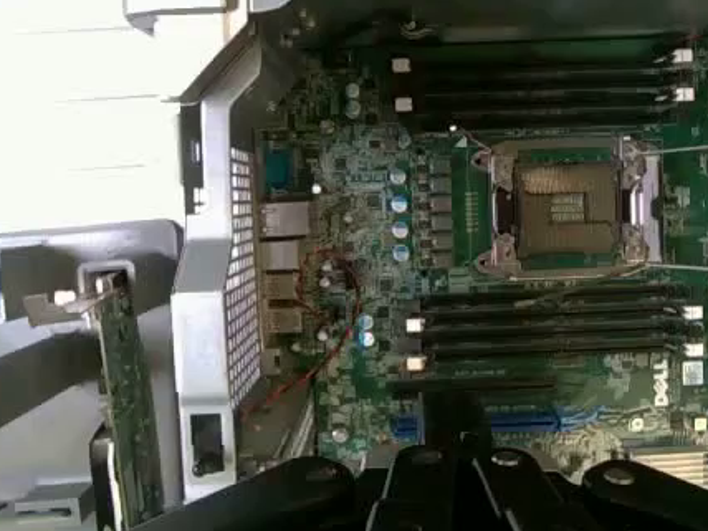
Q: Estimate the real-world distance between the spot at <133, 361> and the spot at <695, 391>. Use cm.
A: about 30.7 cm
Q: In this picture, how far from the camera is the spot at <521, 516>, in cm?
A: about 9.1 cm
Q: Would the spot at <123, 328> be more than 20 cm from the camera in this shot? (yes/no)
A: yes
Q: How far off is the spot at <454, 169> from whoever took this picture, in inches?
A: about 14.0 in
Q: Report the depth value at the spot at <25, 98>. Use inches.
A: about 14.9 in
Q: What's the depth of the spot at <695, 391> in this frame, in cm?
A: about 35.9 cm
